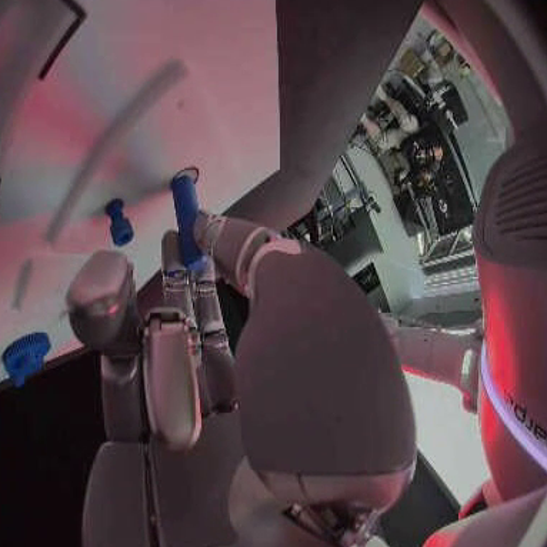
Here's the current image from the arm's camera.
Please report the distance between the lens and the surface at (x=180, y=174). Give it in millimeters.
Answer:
Somewhere near 113 millimetres.
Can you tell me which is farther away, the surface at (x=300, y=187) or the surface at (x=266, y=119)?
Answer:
The surface at (x=300, y=187) sits farther back.
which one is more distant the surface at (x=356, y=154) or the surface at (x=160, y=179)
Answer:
My answer is the surface at (x=356, y=154).
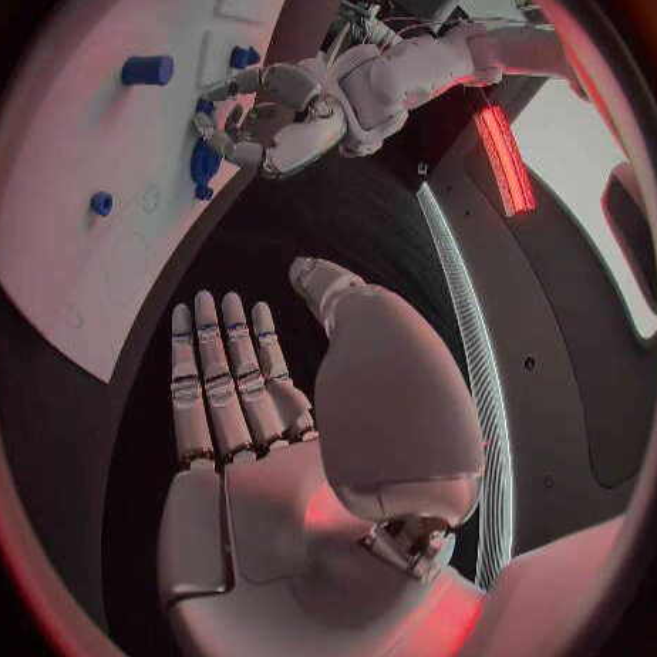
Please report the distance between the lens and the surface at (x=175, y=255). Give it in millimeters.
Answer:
Somewhere near 230 millimetres.
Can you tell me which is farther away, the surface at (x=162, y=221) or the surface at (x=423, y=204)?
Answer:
The surface at (x=423, y=204) sits farther back.
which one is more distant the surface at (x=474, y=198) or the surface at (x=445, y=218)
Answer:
My answer is the surface at (x=445, y=218).
